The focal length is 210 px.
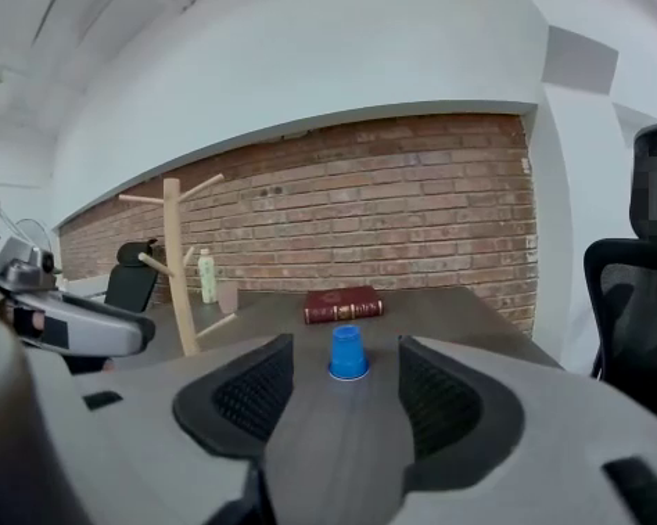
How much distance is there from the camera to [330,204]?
808 millimetres

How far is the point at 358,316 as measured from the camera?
579 millimetres

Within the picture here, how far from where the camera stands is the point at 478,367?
0.205 feet

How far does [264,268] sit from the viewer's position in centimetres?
93.3

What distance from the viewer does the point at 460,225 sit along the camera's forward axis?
687mm

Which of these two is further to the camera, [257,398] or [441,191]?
[441,191]

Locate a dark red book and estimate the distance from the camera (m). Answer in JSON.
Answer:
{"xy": [343, 304], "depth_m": 0.589}

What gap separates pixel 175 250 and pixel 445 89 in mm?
859

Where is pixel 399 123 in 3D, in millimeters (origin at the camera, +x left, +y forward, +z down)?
(-279, 680, -542)

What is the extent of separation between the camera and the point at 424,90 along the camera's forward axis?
0.52 meters

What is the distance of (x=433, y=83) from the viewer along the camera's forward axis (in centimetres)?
50.1

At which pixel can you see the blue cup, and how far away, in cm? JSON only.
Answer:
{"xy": [345, 352], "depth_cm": 34.8}

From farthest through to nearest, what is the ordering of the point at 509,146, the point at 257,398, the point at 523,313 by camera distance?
the point at 523,313 → the point at 509,146 → the point at 257,398

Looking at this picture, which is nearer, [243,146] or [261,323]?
[261,323]

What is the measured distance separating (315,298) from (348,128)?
67.4cm

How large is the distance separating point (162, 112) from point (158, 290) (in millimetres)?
1090

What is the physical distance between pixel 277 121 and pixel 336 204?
0.40 metres

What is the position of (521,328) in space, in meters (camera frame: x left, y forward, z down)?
(-0.803, 0.671, 0.310)

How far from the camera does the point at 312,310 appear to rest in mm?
576
